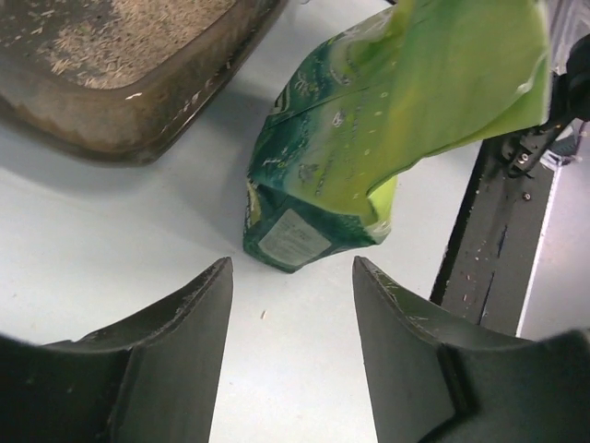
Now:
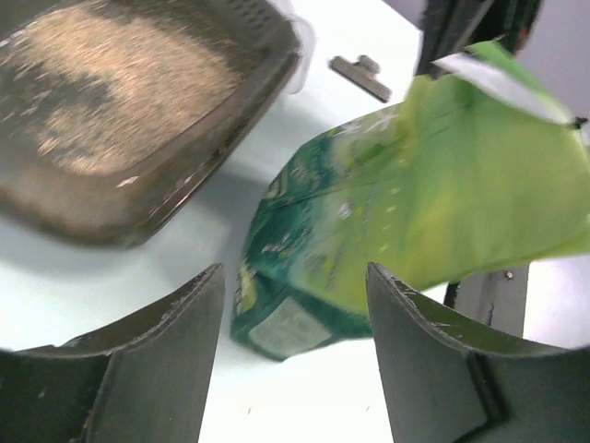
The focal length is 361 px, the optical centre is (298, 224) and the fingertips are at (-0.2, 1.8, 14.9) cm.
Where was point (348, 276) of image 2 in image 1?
[336, 182]
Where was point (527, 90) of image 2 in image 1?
out of view
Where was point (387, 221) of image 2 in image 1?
[373, 126]
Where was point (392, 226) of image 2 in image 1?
[376, 131]
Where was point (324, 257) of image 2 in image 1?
[316, 166]
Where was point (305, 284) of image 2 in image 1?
[298, 192]
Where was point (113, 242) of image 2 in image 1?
[128, 157]
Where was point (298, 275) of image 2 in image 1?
[292, 183]
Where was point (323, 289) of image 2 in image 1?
[313, 195]
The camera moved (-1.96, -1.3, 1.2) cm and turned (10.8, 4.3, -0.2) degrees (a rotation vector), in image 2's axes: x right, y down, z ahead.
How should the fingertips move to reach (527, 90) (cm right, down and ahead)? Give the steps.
In image 1: out of view, so can't triangulate
Depth ~ 14.0 cm
Right of the camera = (x - centre x) * depth / focal length = (527 - 298) * 14.0 / 361 = 8.9 cm
Down from the camera = (y - centre y) * depth / focal length = (90 - 224) * 14.0 / 361 = -5.2 cm
Offset = (right, down, depth) - fingertips = (8.9, -5.2, 14.0) - (-0.2, 1.8, 14.9) = (9.1, -7.0, -0.9) cm
If I closed now, would that point be between the fingertips? no
